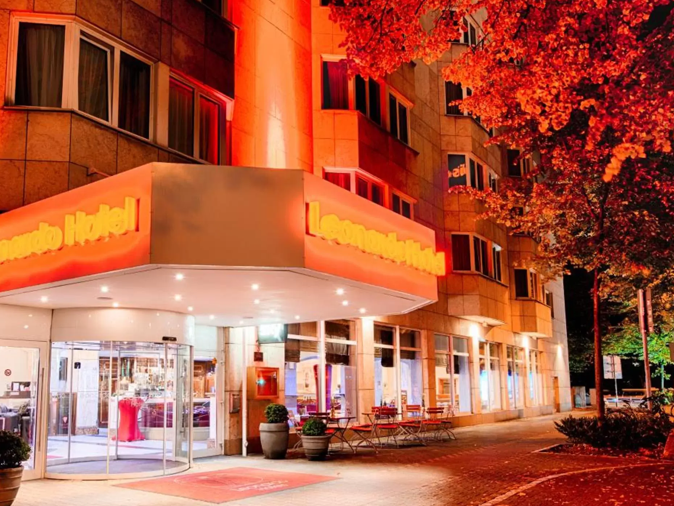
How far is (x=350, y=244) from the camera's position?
1133 centimetres

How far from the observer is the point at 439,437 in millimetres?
21703

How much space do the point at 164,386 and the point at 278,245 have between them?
19.6ft

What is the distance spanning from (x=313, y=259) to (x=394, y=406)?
1353cm

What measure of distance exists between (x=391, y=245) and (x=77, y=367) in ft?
22.5

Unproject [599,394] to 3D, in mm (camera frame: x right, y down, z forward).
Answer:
(7226, 3900, 19164)

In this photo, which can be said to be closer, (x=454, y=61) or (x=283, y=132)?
(x=454, y=61)

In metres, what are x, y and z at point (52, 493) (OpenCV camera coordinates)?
(-4.85, 4.08, 11.37)

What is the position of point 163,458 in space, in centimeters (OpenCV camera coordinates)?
(-355, 419, 1376)

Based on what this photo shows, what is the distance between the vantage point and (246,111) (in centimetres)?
1800

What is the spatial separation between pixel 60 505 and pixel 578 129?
1622cm

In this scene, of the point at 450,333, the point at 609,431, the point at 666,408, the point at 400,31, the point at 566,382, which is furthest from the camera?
the point at 566,382

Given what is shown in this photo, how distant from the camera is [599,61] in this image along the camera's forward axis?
38.9ft

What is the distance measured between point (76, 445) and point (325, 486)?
5.64 meters

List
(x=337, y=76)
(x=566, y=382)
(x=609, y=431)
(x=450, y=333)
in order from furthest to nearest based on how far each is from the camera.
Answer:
(x=566, y=382) → (x=450, y=333) → (x=337, y=76) → (x=609, y=431)

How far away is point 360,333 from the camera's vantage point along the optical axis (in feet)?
70.8

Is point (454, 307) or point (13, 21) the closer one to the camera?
point (13, 21)

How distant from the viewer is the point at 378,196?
863 inches

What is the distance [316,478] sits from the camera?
13187 millimetres

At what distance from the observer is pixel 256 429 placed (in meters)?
17.1

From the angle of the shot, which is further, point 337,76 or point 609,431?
point 337,76

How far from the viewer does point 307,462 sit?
1576 cm

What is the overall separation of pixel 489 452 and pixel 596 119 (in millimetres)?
9155
